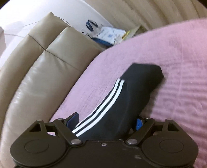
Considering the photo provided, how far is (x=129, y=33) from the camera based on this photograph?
79.7cm

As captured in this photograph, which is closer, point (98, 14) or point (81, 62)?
point (81, 62)

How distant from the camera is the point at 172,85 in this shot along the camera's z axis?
112 mm

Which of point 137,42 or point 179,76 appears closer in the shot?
point 179,76

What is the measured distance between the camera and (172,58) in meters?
0.137

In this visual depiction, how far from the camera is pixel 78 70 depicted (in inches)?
24.66

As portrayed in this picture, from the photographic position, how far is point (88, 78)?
441mm

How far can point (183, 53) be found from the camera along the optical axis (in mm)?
121

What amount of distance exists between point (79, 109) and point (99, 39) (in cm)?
79.9

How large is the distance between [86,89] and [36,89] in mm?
413

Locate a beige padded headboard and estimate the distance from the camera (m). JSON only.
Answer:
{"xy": [38, 67], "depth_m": 0.533}

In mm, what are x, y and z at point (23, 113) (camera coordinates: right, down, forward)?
(-549, 165, 462)

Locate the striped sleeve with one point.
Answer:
[116,103]

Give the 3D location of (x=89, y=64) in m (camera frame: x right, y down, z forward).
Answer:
(-0.105, -0.171, 0.634)

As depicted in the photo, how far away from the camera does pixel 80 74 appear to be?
63.4 cm

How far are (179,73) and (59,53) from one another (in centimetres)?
67.4

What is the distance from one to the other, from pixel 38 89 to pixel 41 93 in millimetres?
43

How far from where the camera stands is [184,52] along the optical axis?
121 mm

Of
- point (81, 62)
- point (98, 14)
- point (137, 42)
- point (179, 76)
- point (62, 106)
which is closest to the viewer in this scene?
point (179, 76)
